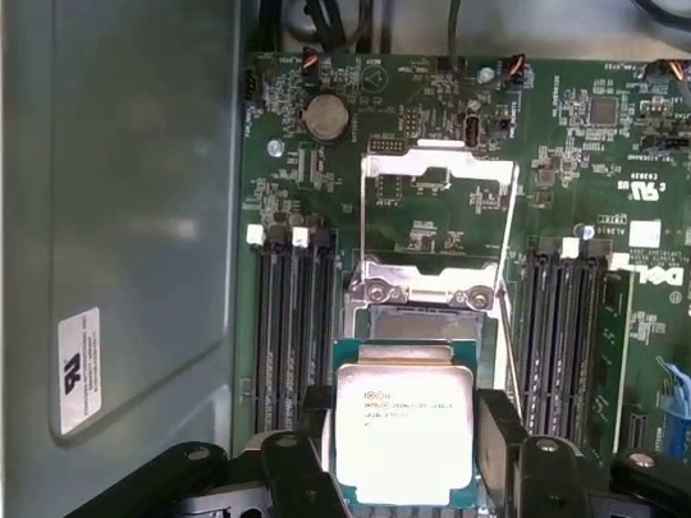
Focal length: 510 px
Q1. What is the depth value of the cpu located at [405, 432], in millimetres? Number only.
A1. 149

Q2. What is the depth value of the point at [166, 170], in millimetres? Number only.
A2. 173

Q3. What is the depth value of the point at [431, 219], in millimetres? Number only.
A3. 229

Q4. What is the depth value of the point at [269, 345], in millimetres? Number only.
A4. 242

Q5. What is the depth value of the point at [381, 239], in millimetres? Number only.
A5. 233

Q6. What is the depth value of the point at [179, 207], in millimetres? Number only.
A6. 185

